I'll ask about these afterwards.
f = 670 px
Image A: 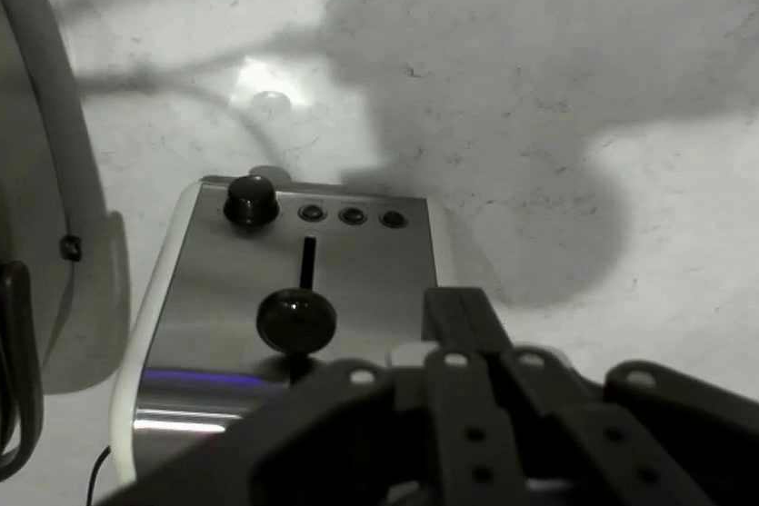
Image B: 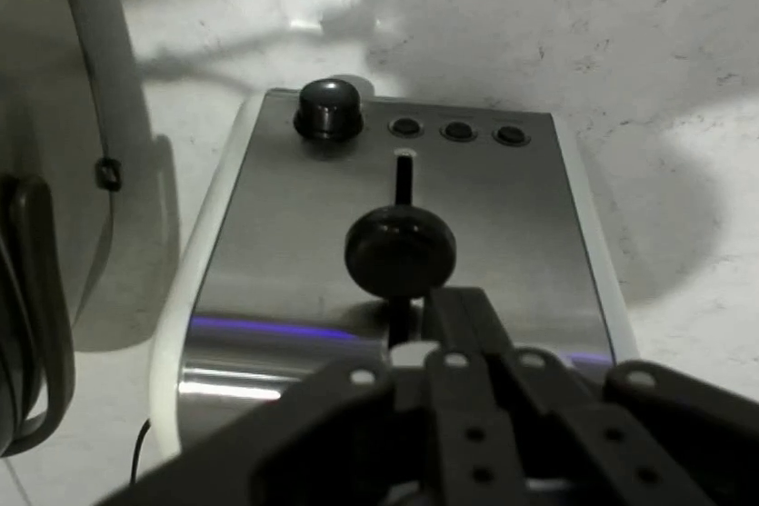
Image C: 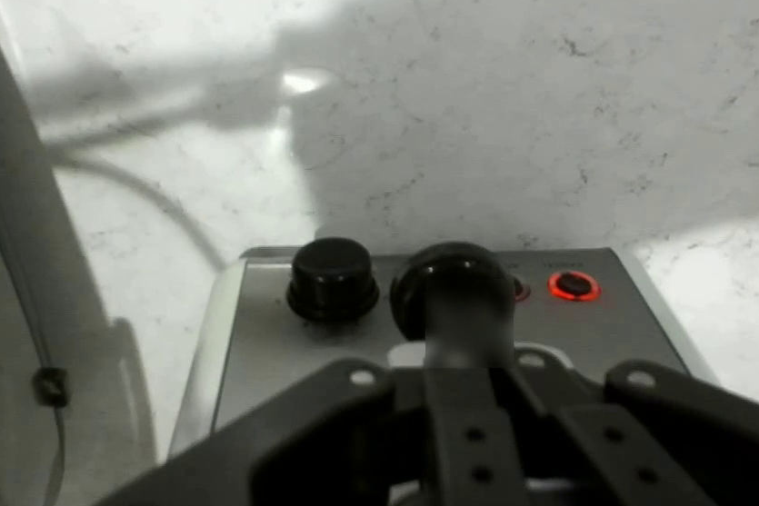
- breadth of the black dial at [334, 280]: 2.7 centimeters
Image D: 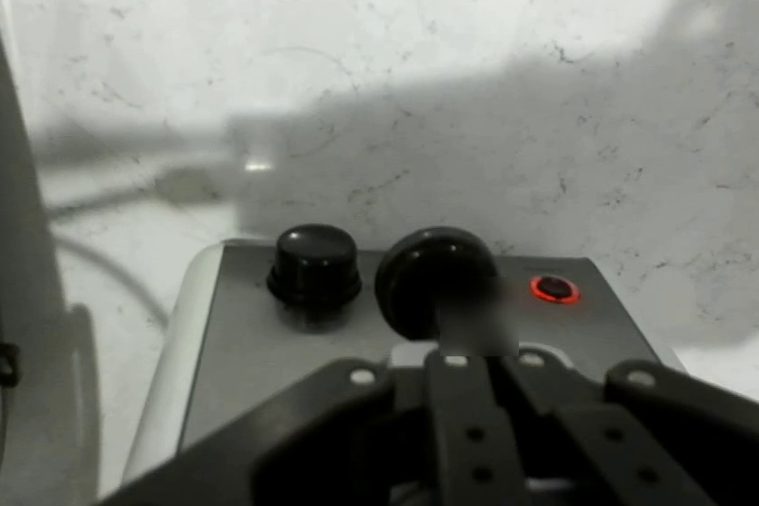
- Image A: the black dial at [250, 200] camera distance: 34.4 centimeters
